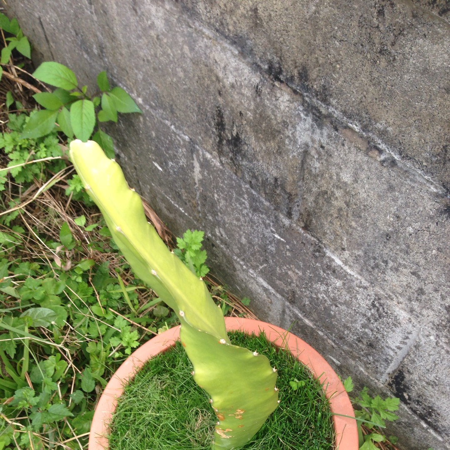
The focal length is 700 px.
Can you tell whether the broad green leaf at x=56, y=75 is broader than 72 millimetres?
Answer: No
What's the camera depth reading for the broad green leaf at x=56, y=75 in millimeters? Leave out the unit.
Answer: 1171
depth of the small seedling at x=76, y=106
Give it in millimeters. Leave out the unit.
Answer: 1167
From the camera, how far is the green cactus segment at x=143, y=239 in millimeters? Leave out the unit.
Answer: 703
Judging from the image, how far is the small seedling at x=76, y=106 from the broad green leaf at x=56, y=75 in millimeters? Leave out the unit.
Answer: 63
